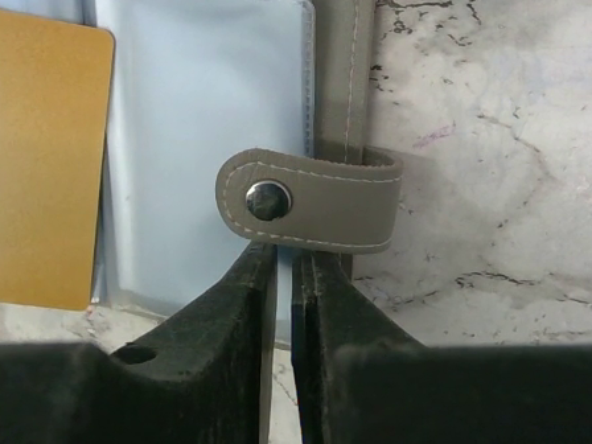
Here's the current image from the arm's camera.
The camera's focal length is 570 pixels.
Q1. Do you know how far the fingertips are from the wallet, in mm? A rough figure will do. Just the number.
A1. 49

